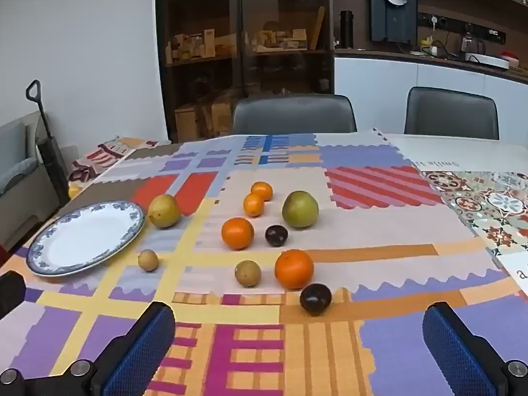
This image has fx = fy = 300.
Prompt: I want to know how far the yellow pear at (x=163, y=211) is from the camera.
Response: The yellow pear at (x=163, y=211) sits about 38.8 centimetres away.

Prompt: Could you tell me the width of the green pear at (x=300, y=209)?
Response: Just about 4.8 centimetres.

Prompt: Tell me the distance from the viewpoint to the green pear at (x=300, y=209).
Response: About 38.0 centimetres from the camera.

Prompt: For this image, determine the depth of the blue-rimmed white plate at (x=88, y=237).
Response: The blue-rimmed white plate at (x=88, y=237) sits about 38.2 centimetres away.

